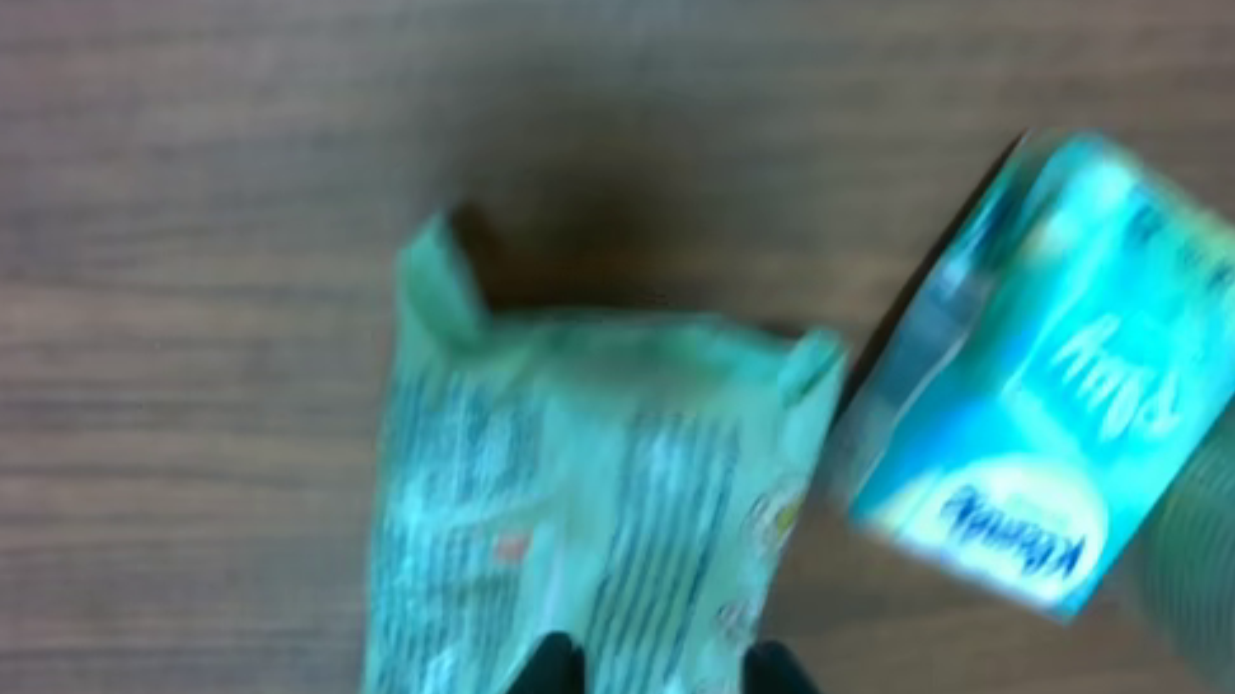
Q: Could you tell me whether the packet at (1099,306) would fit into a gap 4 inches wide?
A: Yep.
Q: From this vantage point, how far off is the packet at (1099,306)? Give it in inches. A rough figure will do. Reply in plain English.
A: The camera is separated from the packet at (1099,306) by 5 inches.
